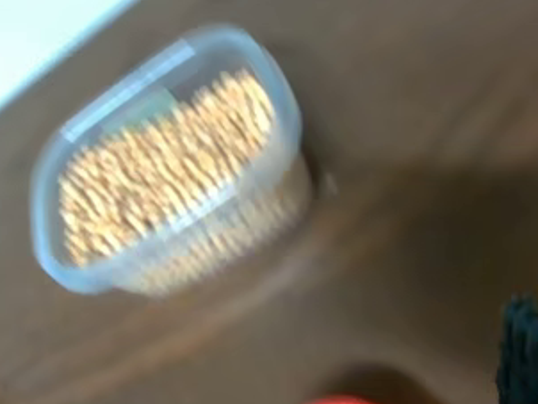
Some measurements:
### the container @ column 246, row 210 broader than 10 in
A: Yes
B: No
B

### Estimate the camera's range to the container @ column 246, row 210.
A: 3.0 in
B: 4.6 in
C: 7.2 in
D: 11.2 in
D

